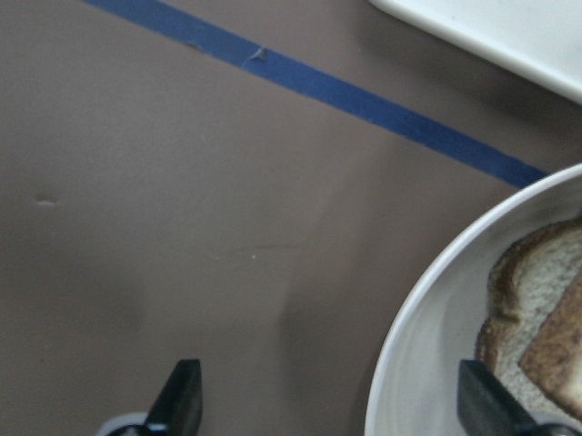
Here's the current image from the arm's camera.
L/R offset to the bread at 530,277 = Right 0.074 metres
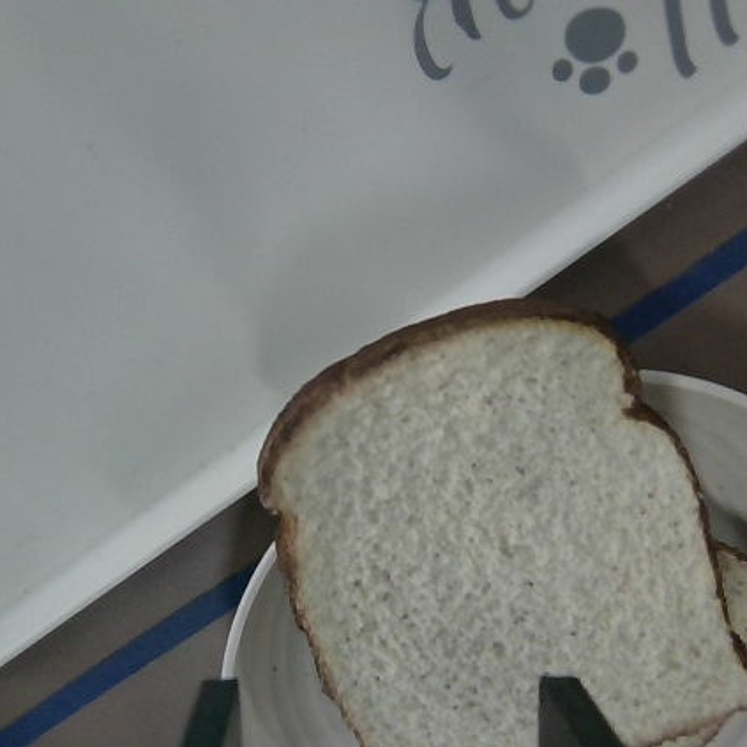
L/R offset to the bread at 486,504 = Right 0.026 metres
